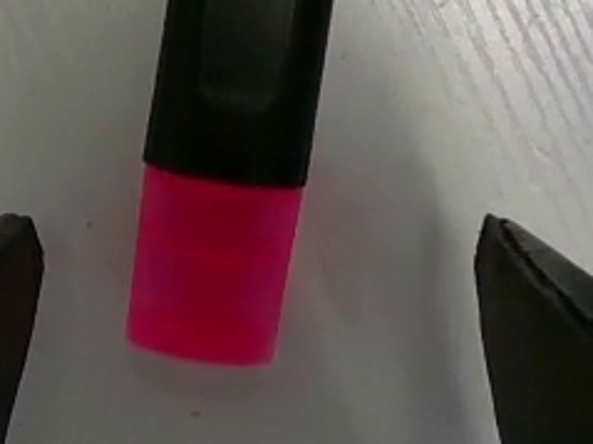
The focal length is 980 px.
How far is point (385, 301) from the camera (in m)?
0.18
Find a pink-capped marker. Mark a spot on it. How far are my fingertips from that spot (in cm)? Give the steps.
Where the fingertips would meet: pixel (254, 242), depth ≈ 14.9 cm
Pink-capped marker: pixel (236, 88), depth ≈ 15.7 cm
Ahead = object depth − fingertip depth = 15.7 − 14.9 = 0.8 cm
Right of the fingertips ≈ -0.3 cm
Down from the fingertips ≈ -2.4 cm
Distance = √(ahead² + right² + down²) = √(0.8² + (-0.3)² + (-2.4)²) = 2.5 cm
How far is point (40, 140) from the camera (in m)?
0.17
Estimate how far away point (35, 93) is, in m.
0.17
